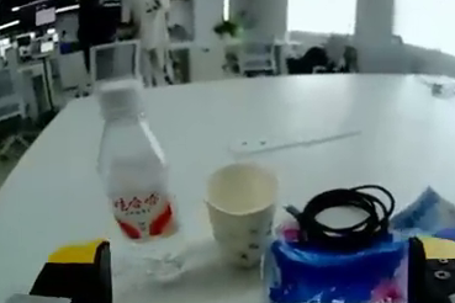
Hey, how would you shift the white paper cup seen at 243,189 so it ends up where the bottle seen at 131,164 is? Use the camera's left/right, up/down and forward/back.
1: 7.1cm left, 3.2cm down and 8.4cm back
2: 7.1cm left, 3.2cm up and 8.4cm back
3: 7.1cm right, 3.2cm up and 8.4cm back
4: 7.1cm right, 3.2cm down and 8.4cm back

2

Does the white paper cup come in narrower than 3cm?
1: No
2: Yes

1

